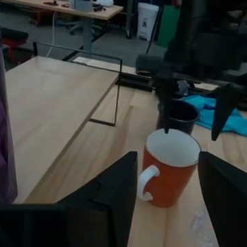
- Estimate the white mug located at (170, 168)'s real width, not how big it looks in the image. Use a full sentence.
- The real width of the white mug located at (170, 168) is roughly 8.3 centimetres.
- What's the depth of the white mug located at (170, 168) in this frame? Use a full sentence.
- The camera depth at the white mug located at (170, 168) is 34.1 centimetres.
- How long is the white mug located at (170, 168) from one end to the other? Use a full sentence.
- The longest measurement of the white mug located at (170, 168) is around 14.3 centimetres.
